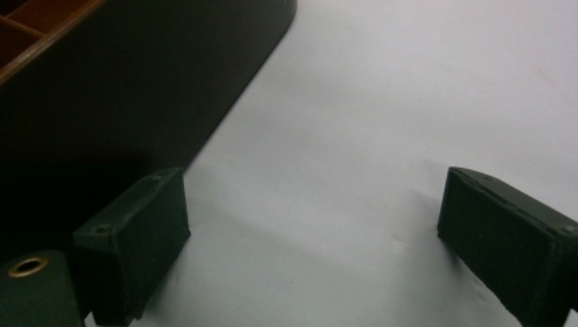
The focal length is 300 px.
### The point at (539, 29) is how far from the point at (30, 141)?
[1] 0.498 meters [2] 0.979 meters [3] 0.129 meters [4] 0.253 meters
[4] 0.253 meters

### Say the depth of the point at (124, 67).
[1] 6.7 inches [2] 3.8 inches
[2] 3.8 inches

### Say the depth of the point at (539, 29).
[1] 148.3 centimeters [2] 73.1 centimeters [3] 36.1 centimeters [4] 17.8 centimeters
[4] 17.8 centimeters

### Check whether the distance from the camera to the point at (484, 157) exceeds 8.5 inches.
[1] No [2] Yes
[1] No

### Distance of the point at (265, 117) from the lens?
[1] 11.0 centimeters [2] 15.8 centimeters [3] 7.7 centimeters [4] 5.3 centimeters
[2] 15.8 centimeters

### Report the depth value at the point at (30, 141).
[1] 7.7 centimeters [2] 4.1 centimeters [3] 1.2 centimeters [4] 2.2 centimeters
[1] 7.7 centimeters

